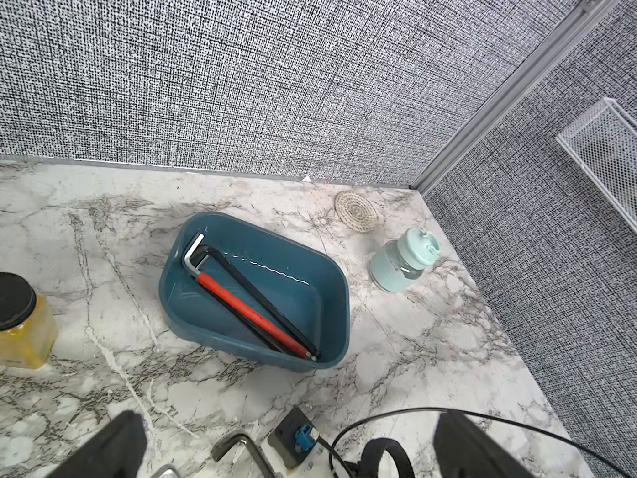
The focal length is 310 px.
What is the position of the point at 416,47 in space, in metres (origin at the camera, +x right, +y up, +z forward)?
(0.163, 0.307, 0.560)

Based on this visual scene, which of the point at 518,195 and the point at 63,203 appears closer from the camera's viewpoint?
the point at 63,203

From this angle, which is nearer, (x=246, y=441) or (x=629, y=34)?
(x=246, y=441)

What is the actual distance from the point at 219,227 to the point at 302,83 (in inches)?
10.60

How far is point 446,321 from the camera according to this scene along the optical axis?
0.62 meters

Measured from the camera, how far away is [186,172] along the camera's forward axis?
1.623ft

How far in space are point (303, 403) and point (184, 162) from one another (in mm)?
407

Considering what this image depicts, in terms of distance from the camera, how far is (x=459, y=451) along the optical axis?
87mm

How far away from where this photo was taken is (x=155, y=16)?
356mm

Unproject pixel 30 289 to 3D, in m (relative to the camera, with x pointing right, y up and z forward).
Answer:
(-0.231, -0.037, 0.219)

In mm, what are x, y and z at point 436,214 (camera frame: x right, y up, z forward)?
(310, 59, 870)

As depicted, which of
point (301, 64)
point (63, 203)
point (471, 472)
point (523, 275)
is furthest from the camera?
point (523, 275)

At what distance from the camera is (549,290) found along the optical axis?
0.68m

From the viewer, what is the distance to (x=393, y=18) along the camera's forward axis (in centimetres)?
50.0

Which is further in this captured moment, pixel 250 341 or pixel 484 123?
pixel 484 123

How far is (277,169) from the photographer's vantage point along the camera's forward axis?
2.057 feet

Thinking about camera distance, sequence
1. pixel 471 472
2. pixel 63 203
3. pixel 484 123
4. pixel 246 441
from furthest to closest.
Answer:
pixel 484 123 > pixel 63 203 > pixel 246 441 > pixel 471 472

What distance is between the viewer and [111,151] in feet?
1.45

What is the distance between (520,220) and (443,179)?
0.20 meters

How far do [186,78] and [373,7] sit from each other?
29.0 cm

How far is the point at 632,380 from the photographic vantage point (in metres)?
0.59

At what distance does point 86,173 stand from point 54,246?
12.0 centimetres

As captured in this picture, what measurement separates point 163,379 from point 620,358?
0.75 m
